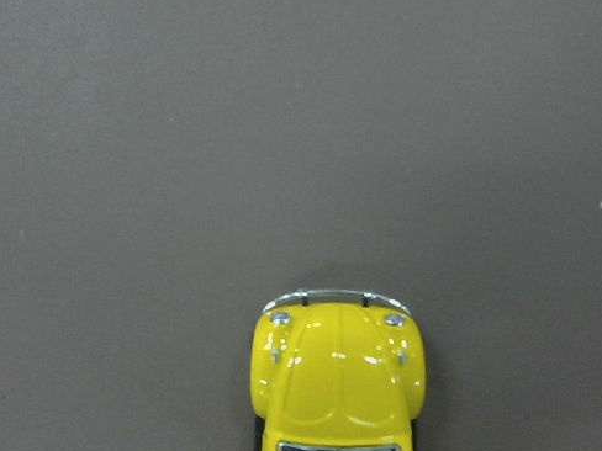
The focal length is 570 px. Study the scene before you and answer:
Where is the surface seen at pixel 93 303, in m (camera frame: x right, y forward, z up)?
(-0.066, 0.181, -0.025)

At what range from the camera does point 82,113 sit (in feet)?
0.626

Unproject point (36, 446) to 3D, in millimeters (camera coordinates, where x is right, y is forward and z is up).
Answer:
(-80, 174, -67)

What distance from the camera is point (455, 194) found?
0.609 feet

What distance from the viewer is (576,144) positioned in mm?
188

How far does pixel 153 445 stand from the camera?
0.572 feet

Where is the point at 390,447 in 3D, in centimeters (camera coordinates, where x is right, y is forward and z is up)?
(2.0, 13.2, -5.1)

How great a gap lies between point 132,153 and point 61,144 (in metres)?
0.024

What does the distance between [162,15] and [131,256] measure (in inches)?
3.32

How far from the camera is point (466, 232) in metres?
0.184

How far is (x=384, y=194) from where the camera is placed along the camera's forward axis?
0.609 ft

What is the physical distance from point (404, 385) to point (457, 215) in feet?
0.209

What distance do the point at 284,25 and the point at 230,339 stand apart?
4.21 inches

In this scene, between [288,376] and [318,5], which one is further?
[318,5]

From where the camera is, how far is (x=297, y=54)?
194mm

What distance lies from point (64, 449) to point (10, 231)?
71 mm

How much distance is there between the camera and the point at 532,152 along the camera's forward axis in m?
0.188

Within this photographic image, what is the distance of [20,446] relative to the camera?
0.573ft

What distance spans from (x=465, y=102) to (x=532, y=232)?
4.8 centimetres

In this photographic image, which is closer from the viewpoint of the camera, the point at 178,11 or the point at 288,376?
the point at 288,376

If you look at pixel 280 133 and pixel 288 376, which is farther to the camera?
pixel 280 133
